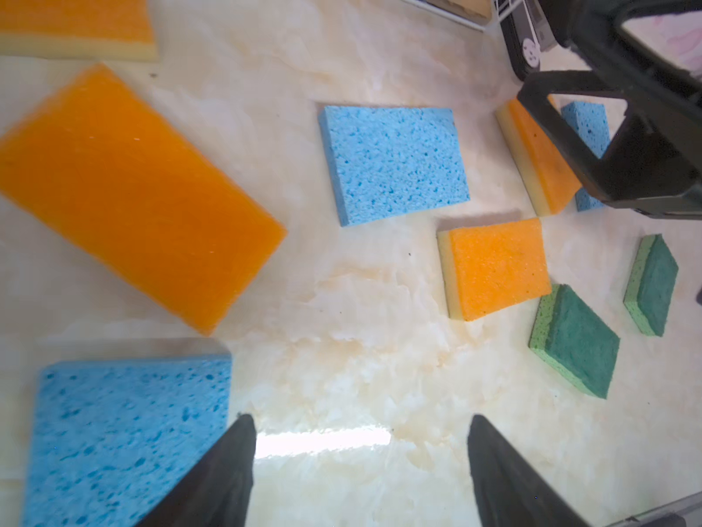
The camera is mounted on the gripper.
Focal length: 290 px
If the picture were rotated 90 degrees clockwise, would the green sponge at (x=573, y=341) appear below or above the orange sponge at (x=94, y=163)?
Below
If the orange sponge at (x=94, y=163) rolls and bumps the green sponge at (x=573, y=341), does the green sponge at (x=573, y=341) get pushed right or left as the camera sees it?
Right
If a sensor reports each object's distance from the lens in meters, which reading would be higher, the green sponge at (x=573, y=341) or the orange sponge at (x=94, y=163)?
The green sponge
